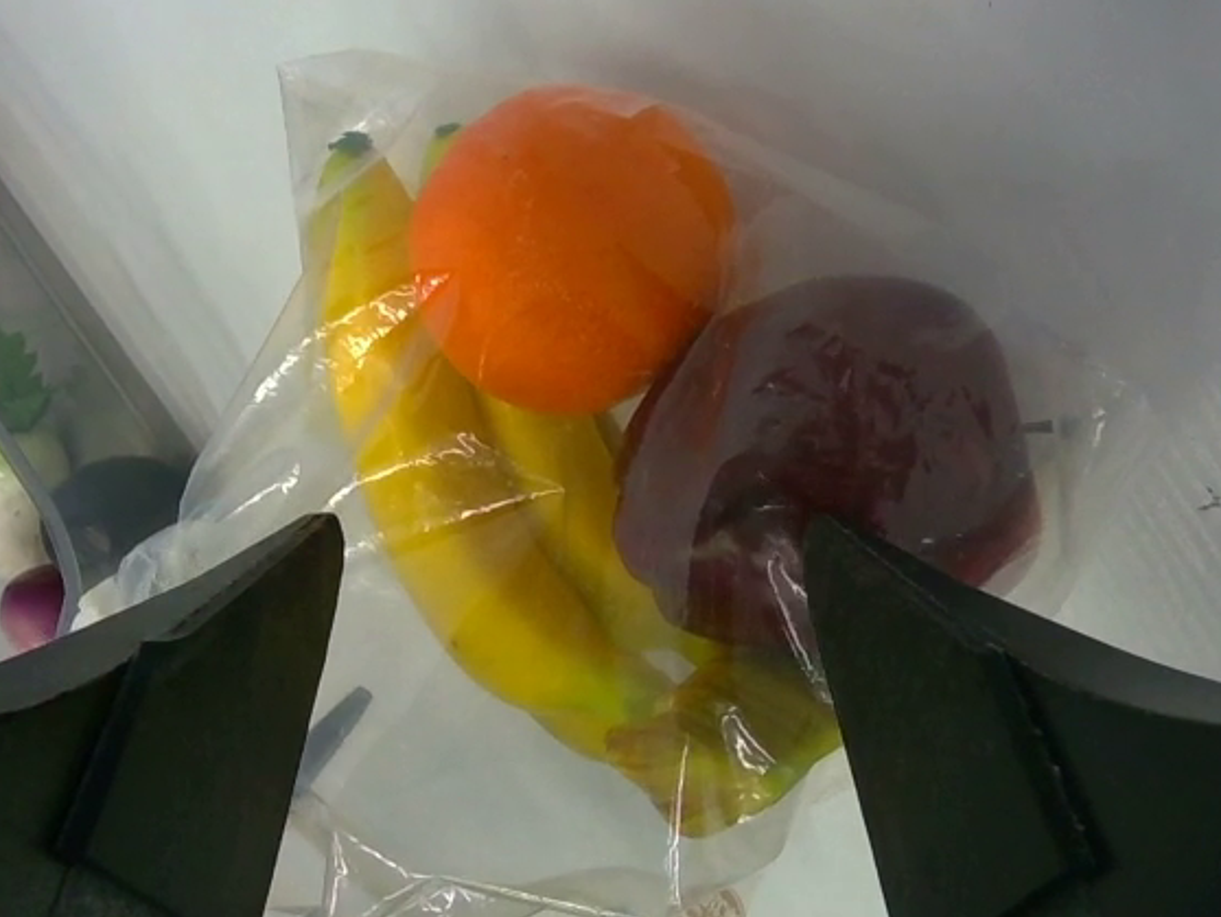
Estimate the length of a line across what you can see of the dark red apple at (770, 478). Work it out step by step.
True size ≈ 8.1 cm
Endpoints: (617, 535), (1011, 389)
Apparent size = √((1011 - 617)² + (535 - 389)²) = 420 px
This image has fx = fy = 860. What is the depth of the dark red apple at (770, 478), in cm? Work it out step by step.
Depth = focal length × true size / apparent size = 860 × 8.1 / 420 = 16.6 cm
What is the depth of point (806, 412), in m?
0.16
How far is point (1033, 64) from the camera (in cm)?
17.8
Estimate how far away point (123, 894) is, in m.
0.08
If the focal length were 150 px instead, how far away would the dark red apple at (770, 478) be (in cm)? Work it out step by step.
Depth = focal length × true size / apparent size = 150 × 8.1 / 420 = 2.9 cm
